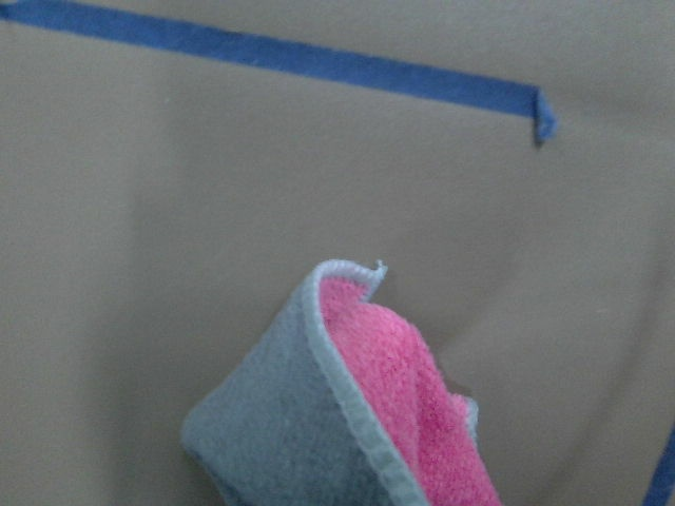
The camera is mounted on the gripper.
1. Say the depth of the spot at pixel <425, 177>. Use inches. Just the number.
6.4
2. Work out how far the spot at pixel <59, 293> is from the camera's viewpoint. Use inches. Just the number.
7.0
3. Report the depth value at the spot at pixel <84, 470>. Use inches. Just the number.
7.7
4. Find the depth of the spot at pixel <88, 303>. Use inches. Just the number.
7.1
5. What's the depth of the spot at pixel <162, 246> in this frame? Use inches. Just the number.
6.8
